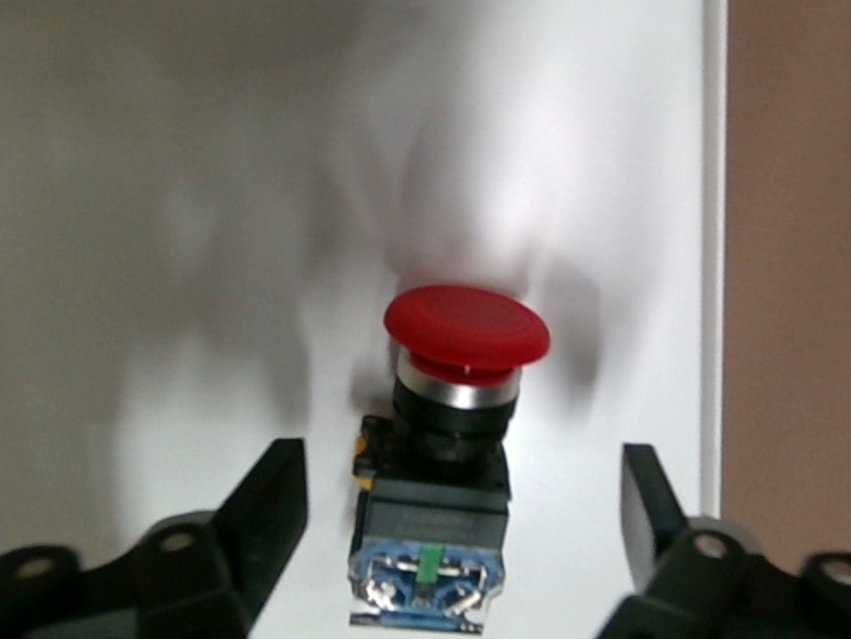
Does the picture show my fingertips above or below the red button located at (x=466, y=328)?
below
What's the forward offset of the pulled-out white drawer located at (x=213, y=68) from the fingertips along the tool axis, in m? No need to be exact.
0.01
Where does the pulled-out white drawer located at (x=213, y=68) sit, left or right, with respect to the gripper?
left
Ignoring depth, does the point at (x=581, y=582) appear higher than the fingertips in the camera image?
no
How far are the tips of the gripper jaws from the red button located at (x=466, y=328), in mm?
40
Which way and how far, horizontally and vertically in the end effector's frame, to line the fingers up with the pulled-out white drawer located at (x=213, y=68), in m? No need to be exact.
left by 0.06 and up by 0.10
